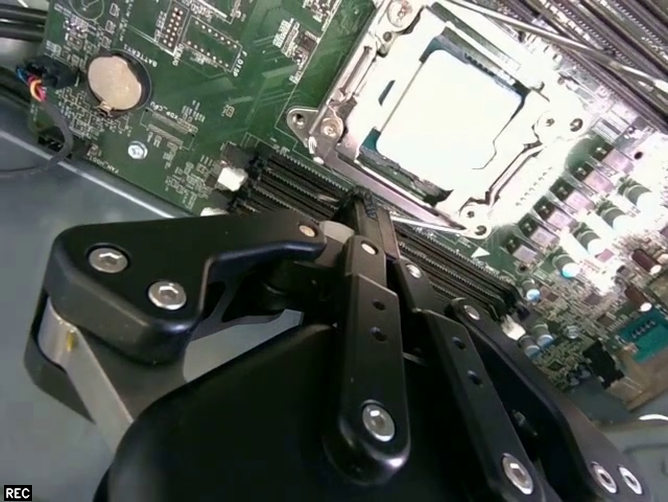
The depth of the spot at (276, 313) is 11.3 centimetres.
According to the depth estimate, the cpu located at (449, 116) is 15.5 centimetres from the camera.
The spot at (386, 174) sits 17.3 centimetres from the camera.
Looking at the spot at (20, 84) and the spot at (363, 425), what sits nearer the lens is the spot at (363, 425).
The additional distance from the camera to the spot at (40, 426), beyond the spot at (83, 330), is 18.5 centimetres.
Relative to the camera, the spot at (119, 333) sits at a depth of 7.0 centimetres.
